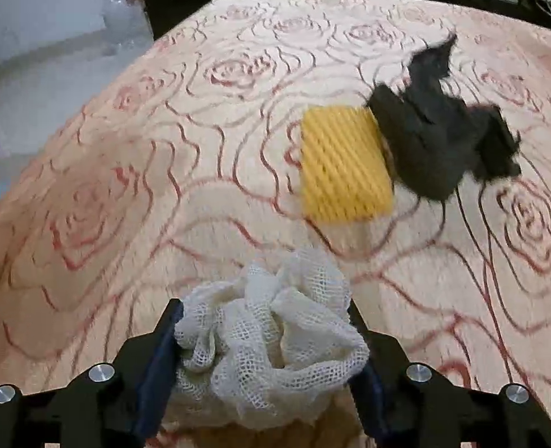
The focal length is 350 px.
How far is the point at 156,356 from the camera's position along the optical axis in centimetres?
8.2

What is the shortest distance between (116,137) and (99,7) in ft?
7.003

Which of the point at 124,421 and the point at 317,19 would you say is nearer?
the point at 124,421

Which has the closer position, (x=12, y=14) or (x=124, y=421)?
(x=124, y=421)

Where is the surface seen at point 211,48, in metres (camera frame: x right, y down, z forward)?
(-0.070, -0.194, 0.348)

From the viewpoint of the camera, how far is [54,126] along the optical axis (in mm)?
1150

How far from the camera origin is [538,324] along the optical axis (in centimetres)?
11.9

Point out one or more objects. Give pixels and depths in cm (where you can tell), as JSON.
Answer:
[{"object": "table", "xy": [151, 133], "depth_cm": 23.8}, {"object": "crumpled black bag", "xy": [433, 139], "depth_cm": 14.1}, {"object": "yellow foam net", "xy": [343, 167]}, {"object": "crumpled white mesh net", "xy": [269, 348]}]

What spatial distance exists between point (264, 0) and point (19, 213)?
0.496 meters

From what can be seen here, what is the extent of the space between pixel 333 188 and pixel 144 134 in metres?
0.153

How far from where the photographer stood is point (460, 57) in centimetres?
30.2

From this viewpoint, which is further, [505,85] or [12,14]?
[12,14]

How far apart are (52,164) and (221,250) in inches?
6.77

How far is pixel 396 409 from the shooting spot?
0.220 ft

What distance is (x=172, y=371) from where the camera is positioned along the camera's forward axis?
0.091m

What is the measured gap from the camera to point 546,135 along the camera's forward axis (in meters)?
0.208

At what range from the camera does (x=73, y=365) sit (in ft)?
0.411

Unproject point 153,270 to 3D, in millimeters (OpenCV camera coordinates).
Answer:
(-58, 22, 158)
